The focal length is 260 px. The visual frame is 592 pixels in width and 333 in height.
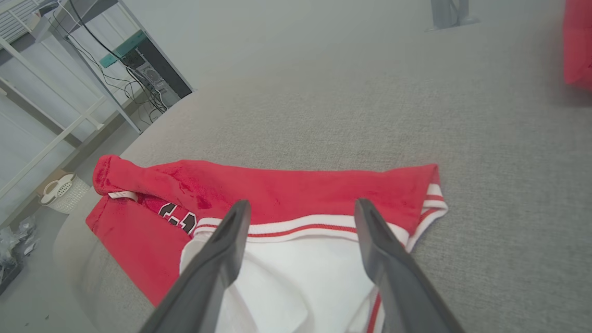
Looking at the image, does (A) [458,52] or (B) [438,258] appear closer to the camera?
(B) [438,258]

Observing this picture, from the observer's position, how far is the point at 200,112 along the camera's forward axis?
0.481 meters

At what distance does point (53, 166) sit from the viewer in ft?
5.049

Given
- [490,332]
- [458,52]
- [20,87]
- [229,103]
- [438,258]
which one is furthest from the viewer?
[20,87]

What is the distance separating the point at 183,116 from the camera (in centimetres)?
51.9

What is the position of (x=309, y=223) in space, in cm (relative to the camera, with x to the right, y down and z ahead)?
(0.9, 4.0, 18.1)

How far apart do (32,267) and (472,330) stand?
5.099 feet

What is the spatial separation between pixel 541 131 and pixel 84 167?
6.475 ft

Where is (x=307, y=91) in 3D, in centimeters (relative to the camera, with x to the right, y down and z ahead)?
(1.5, -9.8, 33.5)

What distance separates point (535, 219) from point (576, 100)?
4.00 inches

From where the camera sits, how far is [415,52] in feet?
0.943

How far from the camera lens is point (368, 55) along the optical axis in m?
0.332

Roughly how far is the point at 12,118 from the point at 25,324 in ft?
3.940

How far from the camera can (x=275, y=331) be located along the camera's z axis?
14.2cm

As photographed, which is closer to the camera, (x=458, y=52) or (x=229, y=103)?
(x=458, y=52)

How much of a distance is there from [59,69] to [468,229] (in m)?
2.140

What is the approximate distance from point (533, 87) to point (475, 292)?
165 millimetres

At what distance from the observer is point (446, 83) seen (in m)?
0.229

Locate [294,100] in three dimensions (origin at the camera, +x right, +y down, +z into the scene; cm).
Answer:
(-0.2, -8.6, 33.4)

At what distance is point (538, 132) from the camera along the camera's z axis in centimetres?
16.1

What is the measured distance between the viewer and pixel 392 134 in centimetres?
21.6

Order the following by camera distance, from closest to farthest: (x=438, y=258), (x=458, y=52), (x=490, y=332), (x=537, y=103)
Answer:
(x=490, y=332)
(x=438, y=258)
(x=537, y=103)
(x=458, y=52)

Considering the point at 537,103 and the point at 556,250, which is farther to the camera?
the point at 537,103
